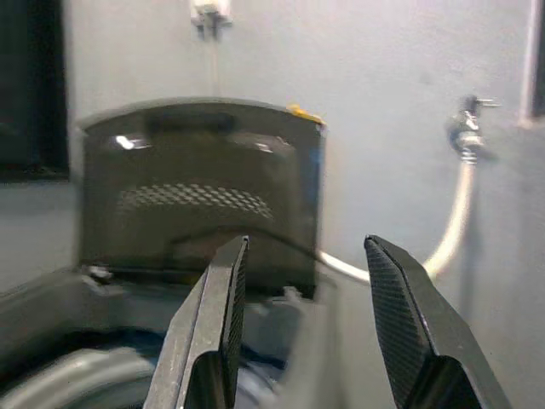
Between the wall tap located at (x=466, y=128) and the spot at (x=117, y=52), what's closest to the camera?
The wall tap located at (x=466, y=128)
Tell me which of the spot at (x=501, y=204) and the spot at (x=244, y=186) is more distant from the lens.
The spot at (x=501, y=204)
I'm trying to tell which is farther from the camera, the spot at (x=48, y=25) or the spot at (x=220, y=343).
The spot at (x=48, y=25)
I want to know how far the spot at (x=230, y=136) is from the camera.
56 cm
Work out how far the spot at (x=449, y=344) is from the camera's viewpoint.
7 cm
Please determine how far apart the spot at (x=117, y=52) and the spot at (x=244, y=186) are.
53 cm
